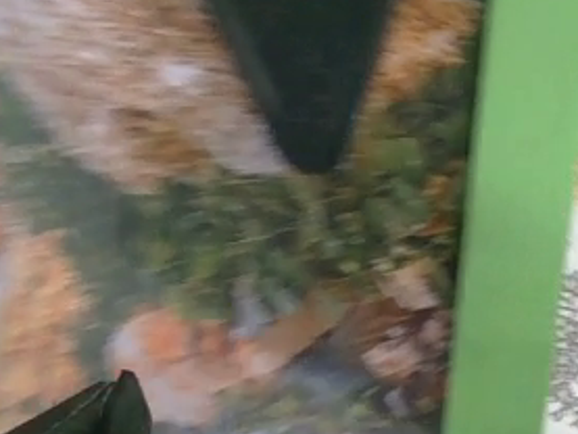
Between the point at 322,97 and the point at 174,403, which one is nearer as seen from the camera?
the point at 322,97

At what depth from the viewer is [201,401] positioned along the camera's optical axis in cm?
21.2

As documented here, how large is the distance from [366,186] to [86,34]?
7.0cm

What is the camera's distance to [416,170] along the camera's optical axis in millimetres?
187

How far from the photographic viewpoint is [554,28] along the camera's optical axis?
17.1 cm

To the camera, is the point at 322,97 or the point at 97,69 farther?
the point at 97,69

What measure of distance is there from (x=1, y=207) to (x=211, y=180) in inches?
2.17

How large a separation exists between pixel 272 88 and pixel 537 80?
5.1 cm

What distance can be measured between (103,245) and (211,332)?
0.106ft

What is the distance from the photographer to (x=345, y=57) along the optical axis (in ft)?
0.530

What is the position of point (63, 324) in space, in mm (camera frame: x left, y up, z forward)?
(53, -26, 221)

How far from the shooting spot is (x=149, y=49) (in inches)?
7.94

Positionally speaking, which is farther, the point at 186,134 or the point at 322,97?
the point at 186,134

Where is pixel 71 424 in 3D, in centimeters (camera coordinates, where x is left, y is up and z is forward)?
(2.8, -2.8, 12.1)

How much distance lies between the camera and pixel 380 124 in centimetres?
18.8

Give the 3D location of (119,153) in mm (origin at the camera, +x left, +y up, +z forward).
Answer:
(37, 14, 209)

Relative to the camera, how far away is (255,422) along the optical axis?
0.684ft

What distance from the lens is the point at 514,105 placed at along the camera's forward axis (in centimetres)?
17.4

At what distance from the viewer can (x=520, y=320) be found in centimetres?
17.5

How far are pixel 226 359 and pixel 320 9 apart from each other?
0.087 metres

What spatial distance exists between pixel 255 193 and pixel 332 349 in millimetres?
39
